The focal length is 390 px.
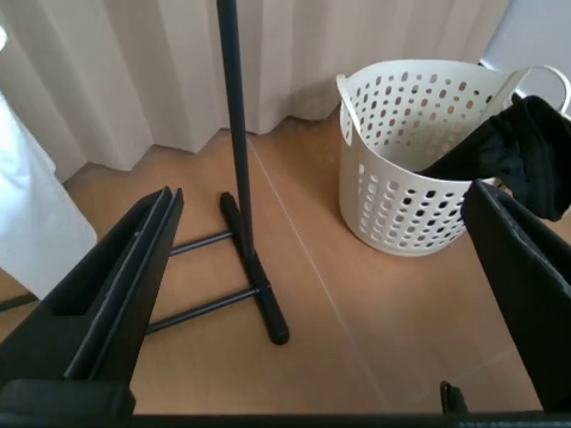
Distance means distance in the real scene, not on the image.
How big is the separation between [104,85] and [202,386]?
66.8 cm

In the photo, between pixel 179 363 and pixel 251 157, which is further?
pixel 251 157

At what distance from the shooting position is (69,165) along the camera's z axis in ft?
3.287

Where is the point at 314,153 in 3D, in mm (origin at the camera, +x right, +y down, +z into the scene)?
(85, -179, 1154)

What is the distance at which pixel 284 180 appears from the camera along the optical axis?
3.576 ft

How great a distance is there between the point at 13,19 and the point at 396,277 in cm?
92.2

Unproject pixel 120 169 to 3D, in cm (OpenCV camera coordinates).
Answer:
(-43.4, -11.9, 103.6)

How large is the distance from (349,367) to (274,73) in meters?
0.732

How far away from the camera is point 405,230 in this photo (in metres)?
0.824

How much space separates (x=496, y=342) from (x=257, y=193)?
669 mm

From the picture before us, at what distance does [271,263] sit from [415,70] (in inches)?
22.37

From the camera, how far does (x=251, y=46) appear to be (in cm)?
92.3

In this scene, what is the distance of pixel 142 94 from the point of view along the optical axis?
955mm

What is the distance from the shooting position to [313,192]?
1.069 m

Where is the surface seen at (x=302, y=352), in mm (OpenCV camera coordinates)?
(36, 288, 815)

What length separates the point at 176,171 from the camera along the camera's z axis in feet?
3.589

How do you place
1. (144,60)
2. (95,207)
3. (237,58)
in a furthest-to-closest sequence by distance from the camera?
(95,207) > (144,60) > (237,58)

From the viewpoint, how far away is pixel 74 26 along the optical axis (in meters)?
0.739

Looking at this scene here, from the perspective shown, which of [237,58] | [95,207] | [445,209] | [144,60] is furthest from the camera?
[95,207]

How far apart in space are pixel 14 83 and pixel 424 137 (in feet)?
3.103

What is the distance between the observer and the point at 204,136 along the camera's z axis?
1.091 metres

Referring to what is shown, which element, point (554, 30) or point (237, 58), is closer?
point (237, 58)

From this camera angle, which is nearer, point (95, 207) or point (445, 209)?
point (445, 209)
